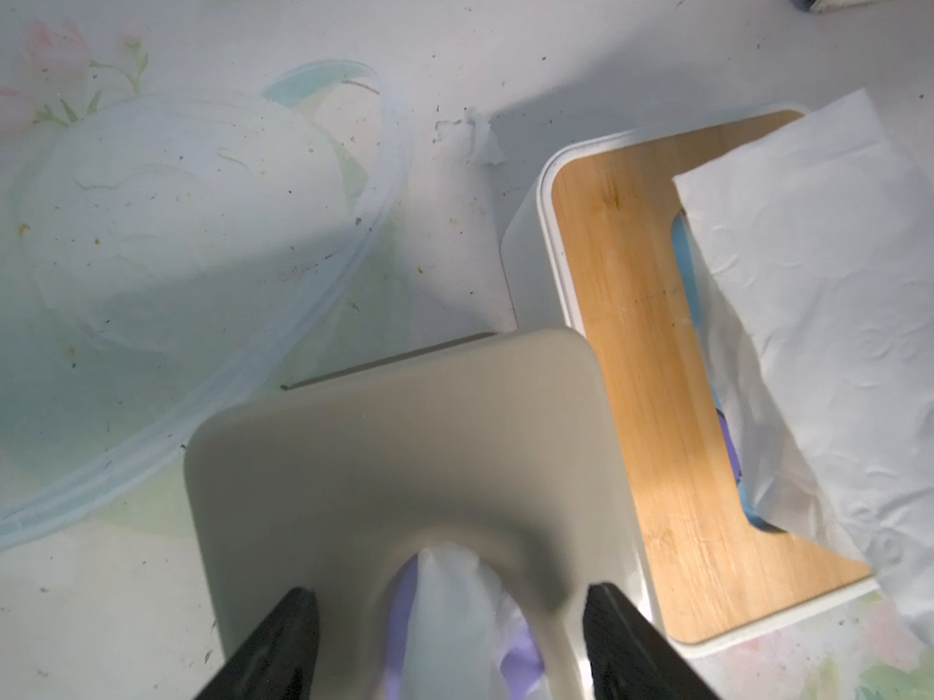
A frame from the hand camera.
Q: How far is the fingertip position from the tissue at (853, 348) in inches? Number only.
A: 5
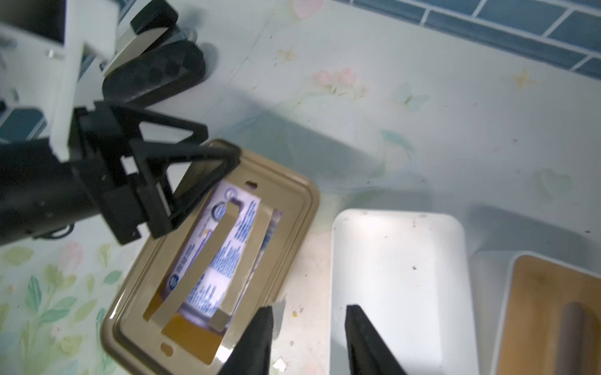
Q: How far is the fingertip position from the tan tissue box at (151, 339) in inches? Number only.
A: 7
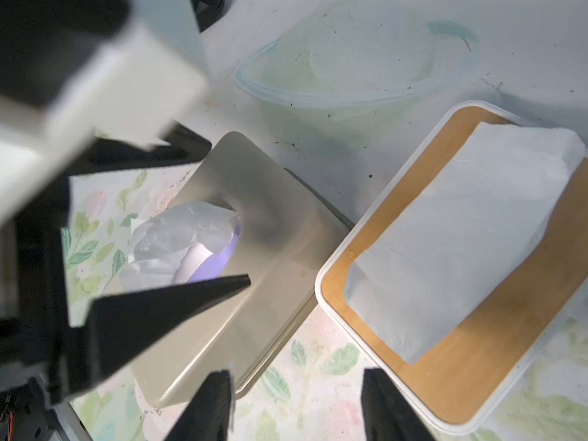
Q: How far is the fingertip position from the white tissue paper at (470, 229) in inches? Number only.
A: 5
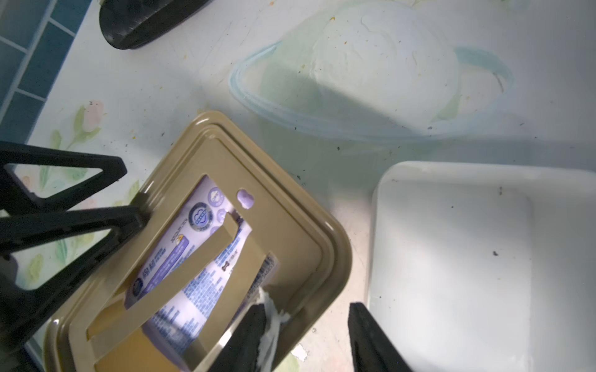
Q: How far is the fingertip position from the white container at (483, 290) in inches? Number only.
A: 7
